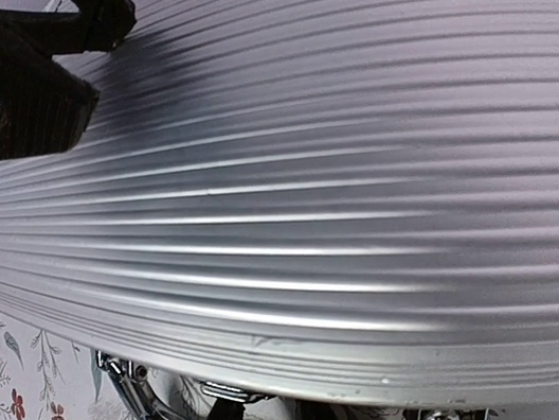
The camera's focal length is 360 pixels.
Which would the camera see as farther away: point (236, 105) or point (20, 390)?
Point (20, 390).
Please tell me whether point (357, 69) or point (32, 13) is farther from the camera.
Looks like point (32, 13).
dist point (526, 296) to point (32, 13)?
approx 127 millimetres
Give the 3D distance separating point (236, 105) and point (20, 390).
~208 millimetres
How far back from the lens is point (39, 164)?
Looks like 87 millimetres.
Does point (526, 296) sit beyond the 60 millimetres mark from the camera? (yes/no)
no
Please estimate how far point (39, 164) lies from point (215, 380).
About 79 millimetres.
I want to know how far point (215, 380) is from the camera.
Around 50 millimetres.
